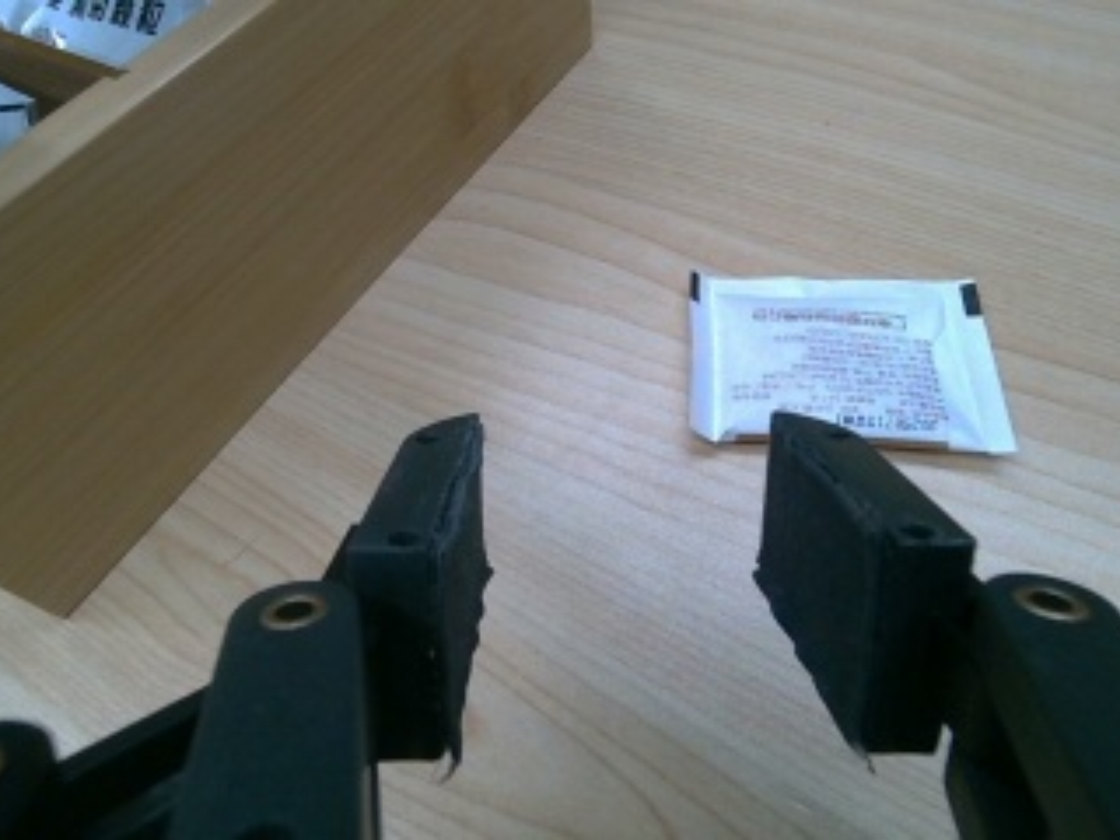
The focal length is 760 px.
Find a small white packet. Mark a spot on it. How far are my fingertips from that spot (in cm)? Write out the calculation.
Where the fingertips would meet: pixel (622, 464), depth ≈ 11.2 cm
Small white packet: pixel (859, 355), depth ≈ 17.2 cm
Ahead = object depth - fingertip depth = 17.2 - 11.2 = 6.0 cm
Right of the fingertips ≈ 5.9 cm
Down from the fingertips ≈ -2.1 cm
Distance = √(ahead² + right² + down²) = √(6.0² + 5.9² + (-2.1)²) = 8.7 cm
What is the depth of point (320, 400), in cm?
18.5
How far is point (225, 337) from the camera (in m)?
0.167
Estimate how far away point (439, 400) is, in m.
0.182
